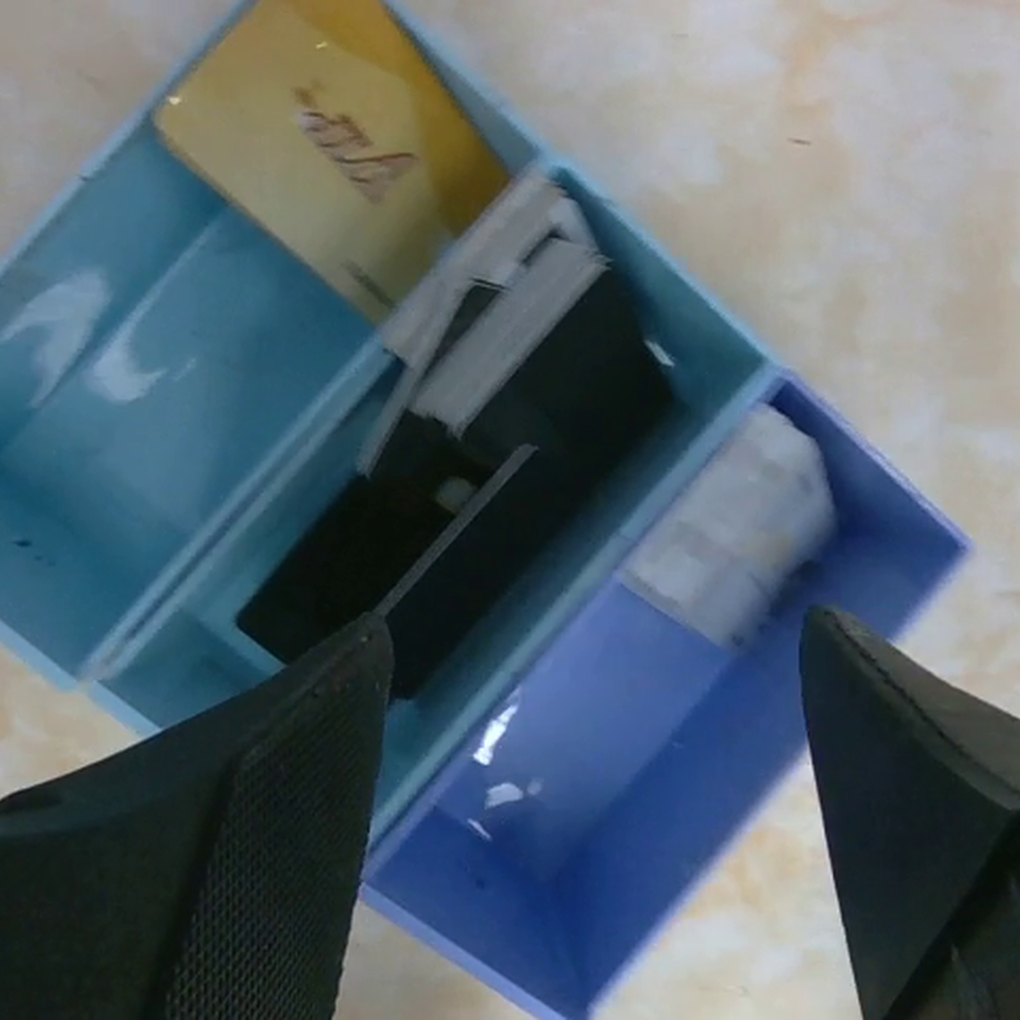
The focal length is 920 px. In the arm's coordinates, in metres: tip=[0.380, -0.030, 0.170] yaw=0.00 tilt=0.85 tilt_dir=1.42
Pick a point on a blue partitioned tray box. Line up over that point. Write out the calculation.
Blue partitioned tray box: pixel (94, 462)
Where the gripper would land: (542, 569)
Offset right in the image: about -0.128 m
Offset up in the image: about 0.030 m
Image right, in the arm's axes = (cos(yaw), sin(yaw)) = (cos(0.00), sin(0.00)) = (1.000, 0.000)
Image up, in the arm's axes = (-sin(yaw), cos(yaw)) = (0.000, 1.000)
Move = offset right * image right + offset up * image up = -0.128 * (1.000, 0.000) + 0.030 * (0.000, 1.000) = (-0.128, 0.030) m
Goal = tip + move = (0.380, -0.030) + (-0.128, 0.030) = (0.252, 0.000) m
Length of the move = sqrt((-0.128)^2 + 0.030^2) = 0.131 m
Lined up to begin with (within 0.02 m)? 0.131 >= 0.02, so no
